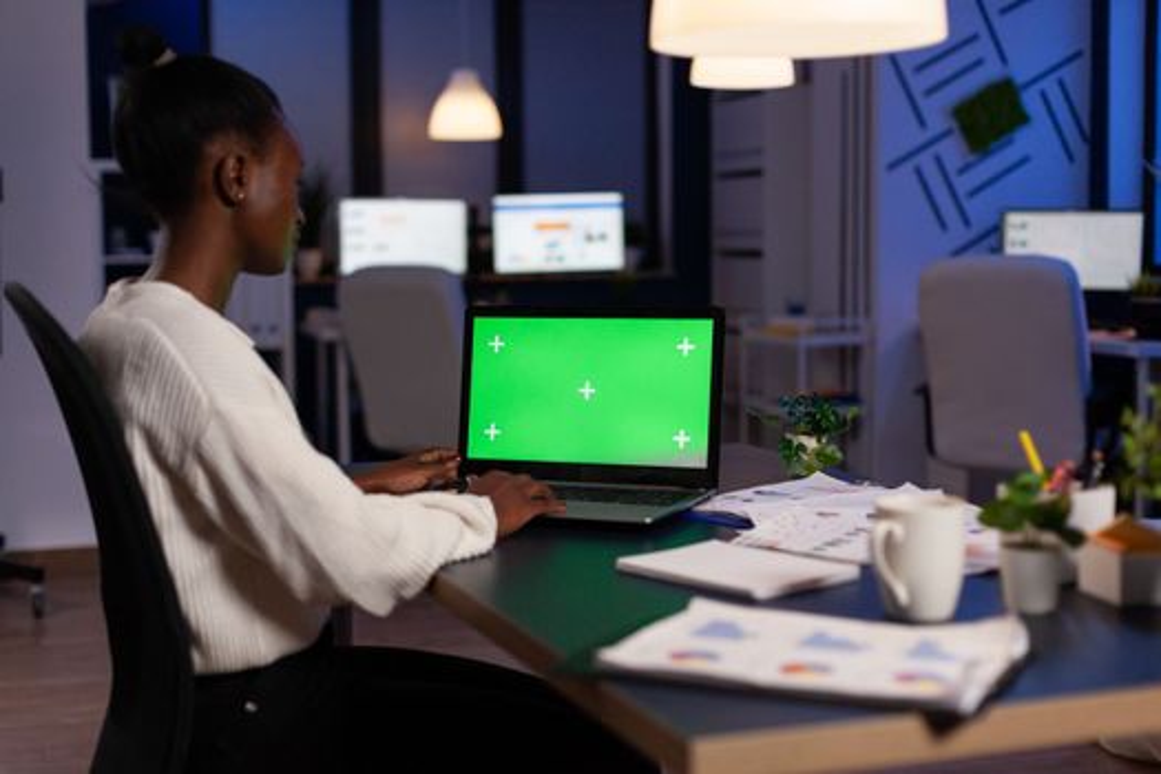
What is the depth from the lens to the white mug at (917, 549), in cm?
156.7
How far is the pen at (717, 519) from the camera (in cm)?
217.0
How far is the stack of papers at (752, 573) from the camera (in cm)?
179.3
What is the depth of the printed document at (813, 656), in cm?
141.5
